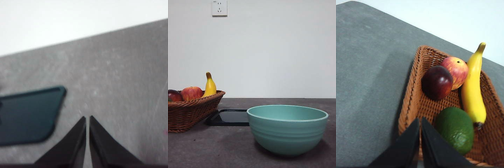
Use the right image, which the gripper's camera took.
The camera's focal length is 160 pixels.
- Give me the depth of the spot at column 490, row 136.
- 28.6 cm
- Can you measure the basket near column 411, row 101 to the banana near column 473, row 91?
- 18.0 cm
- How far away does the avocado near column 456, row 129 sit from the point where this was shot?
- 22.0 cm
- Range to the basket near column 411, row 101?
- 22.0 cm
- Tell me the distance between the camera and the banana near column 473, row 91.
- 34.5 cm
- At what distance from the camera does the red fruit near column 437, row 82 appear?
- 30.2 cm
